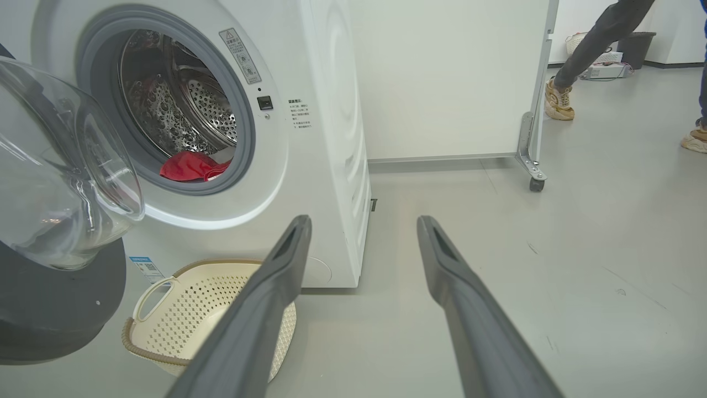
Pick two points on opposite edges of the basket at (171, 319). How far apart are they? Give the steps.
Real size ≈ 22.8 cm
Opposite edges: (144, 357), (215, 260)
Size in pixels = √((215 - 144)² + (357 - 260)²) = 120 px
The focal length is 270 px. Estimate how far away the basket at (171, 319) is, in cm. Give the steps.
Distance from the camera = focal length · real size / size in pixels = 270 · 22.8 / 120 = 51.3 cm
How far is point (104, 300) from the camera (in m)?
0.357
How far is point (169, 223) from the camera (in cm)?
57.3
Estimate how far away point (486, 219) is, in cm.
81.4
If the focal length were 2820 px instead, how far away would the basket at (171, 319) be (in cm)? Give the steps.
Distance from the camera = focal length · real size / size in pixels = 2820 · 22.8 / 120 = 535.8 cm
